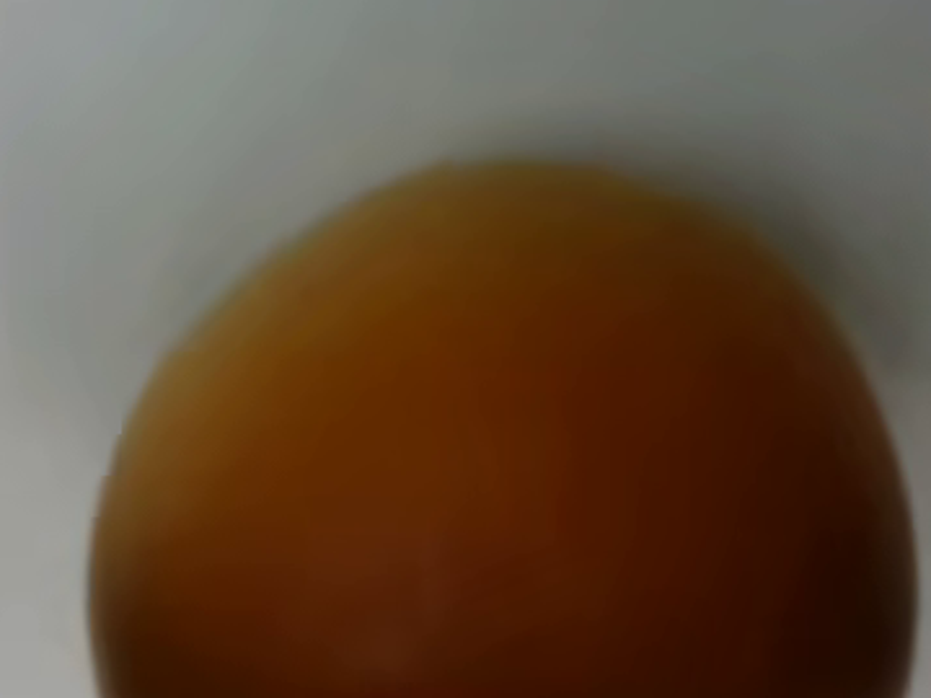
Need to align with the peach at (505, 484): what's my horizontal and vertical correction?
0.0 inches to the left and 0.6 inches up to line up with the peach at (505, 484).

